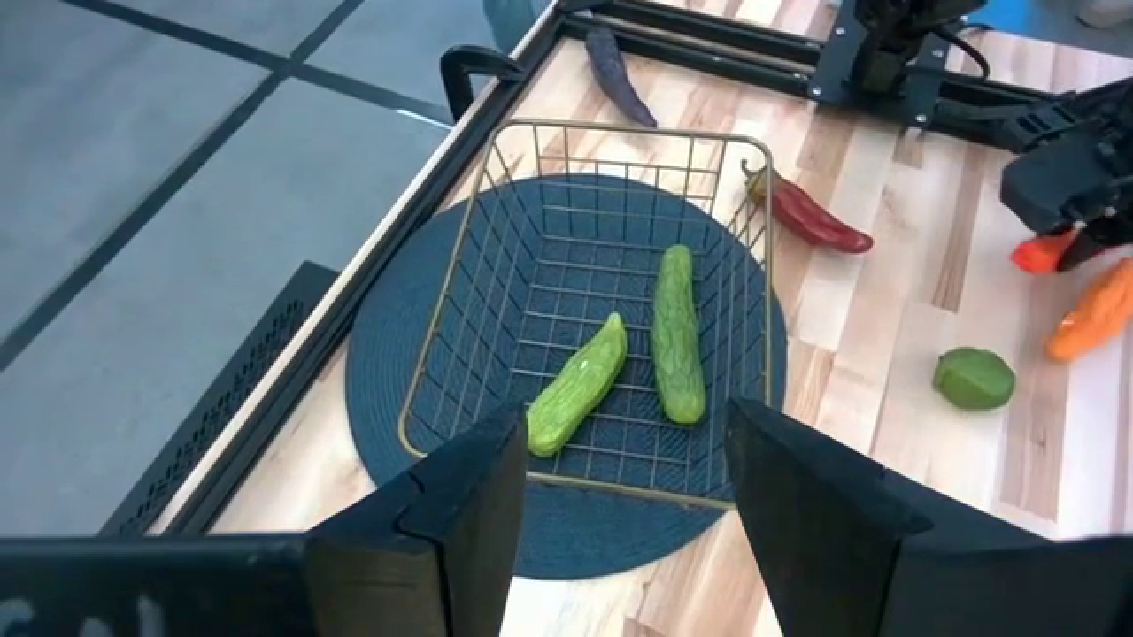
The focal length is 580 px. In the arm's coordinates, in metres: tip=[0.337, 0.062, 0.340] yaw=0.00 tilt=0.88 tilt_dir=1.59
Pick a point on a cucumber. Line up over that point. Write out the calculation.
Cucumber: pixel (579, 386)
Spot straight below the gripper: (603, 600)
Gap right in the picture ≈ -0.015 m
Gap up in the picture ≈ 0.148 m
Picture right, in the arm's axes = (cos(yaw), sin(yaw)) = (cos(0.00), sin(0.00)) = (1.000, 0.000)
Picture up, in the arm's axes = (-sin(yaw), cos(yaw)) = (0.000, 1.000)
Move = gap right * picture right + gap up * picture up = -0.015 * (1.000, 0.000) + 0.148 * (0.000, 1.000) = (-0.015, 0.148) m
Goal = tip + move = (0.337, 0.062) + (-0.015, 0.148) = (0.322, 0.210) m
Length of the move = sqrt((-0.015)^2 + 0.148^2) = 0.149 m
Already lined up (within 0.02 m)? 0.149 >= 0.02, so no
